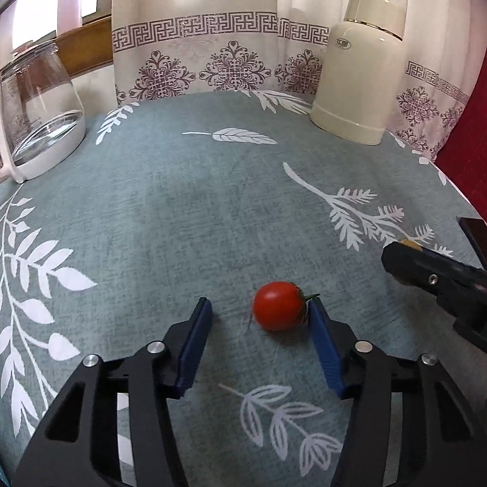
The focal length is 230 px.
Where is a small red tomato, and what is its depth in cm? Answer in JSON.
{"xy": [280, 303], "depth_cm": 10.9}
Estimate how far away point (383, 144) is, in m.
0.300
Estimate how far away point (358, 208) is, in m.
0.186
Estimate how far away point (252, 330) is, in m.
0.121
